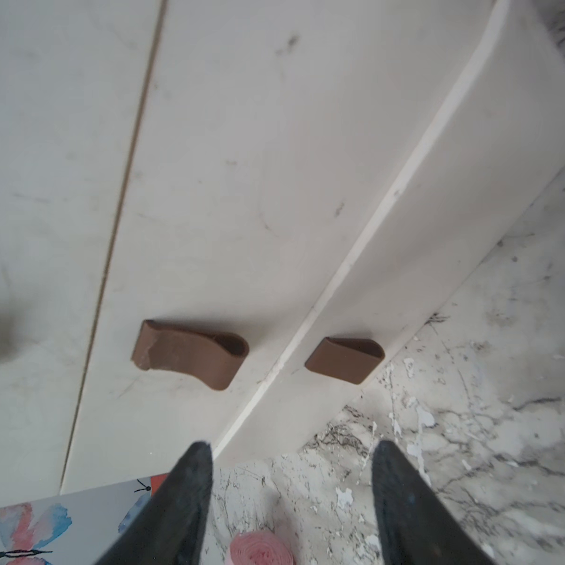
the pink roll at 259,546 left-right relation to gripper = left
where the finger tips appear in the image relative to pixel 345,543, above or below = above
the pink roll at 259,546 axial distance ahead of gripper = 7 cm
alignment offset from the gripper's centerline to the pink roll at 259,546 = left 2 cm / down 18 cm
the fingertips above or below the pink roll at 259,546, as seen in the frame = above
